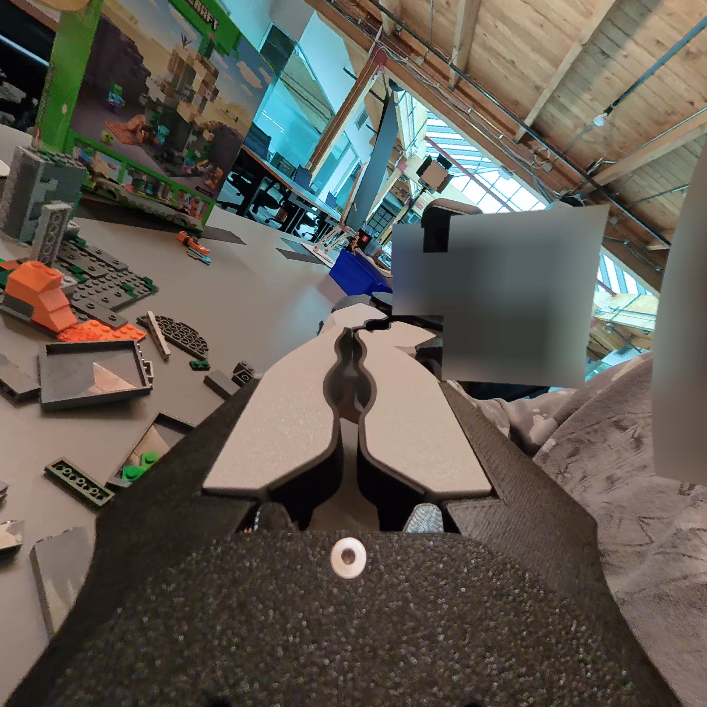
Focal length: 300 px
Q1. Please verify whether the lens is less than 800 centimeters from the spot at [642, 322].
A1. Yep

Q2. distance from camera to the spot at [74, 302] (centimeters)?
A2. Approximately 22.3 centimeters.

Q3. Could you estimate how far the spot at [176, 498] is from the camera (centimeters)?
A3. Its depth is about 6.1 centimeters.

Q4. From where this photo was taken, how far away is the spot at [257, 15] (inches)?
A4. The spot at [257, 15] sits about 181.2 inches away.

